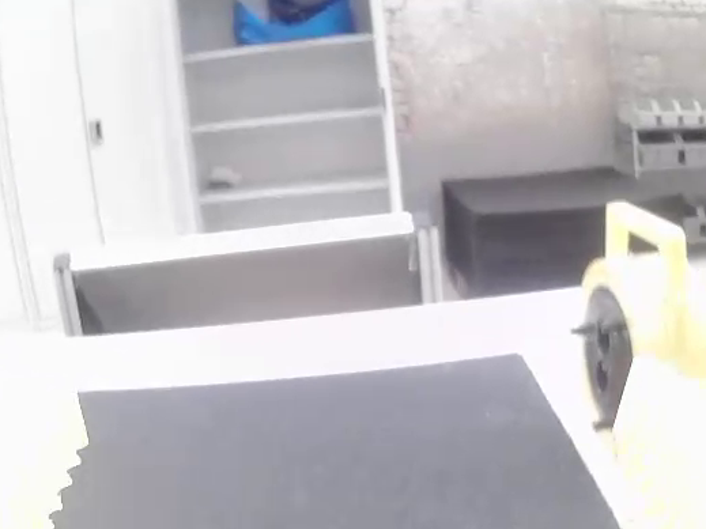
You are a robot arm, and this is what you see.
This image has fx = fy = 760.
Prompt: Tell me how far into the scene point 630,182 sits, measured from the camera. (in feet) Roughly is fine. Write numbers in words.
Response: twelve feet

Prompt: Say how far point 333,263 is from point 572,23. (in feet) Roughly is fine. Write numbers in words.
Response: ten feet

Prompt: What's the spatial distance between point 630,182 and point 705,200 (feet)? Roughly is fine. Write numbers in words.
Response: three feet

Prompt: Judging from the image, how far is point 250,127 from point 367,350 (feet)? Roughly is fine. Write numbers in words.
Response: ten feet

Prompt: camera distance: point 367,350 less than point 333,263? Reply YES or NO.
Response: YES

